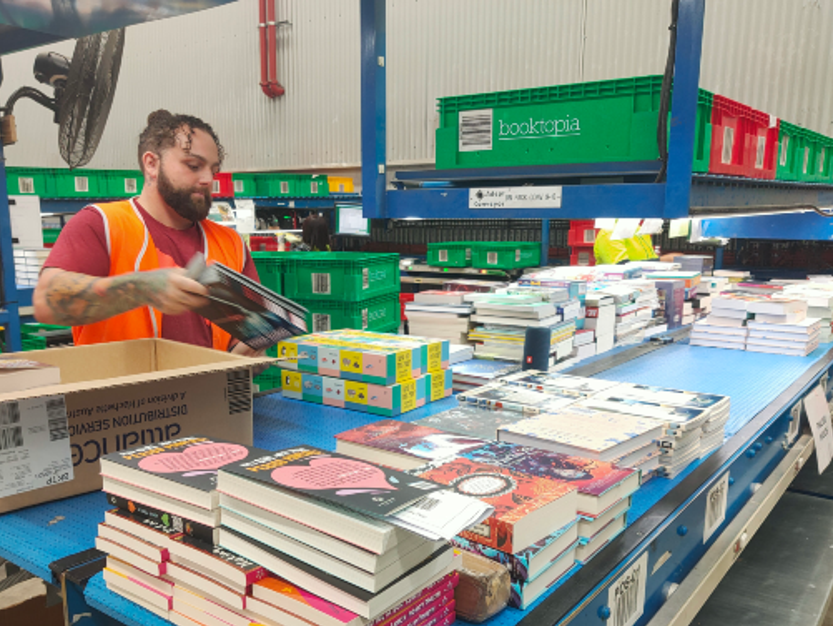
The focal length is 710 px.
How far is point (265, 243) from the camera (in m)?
8.031
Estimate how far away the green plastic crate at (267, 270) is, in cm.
309.4
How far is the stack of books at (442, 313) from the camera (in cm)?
304.5
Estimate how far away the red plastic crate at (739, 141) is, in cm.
194.4
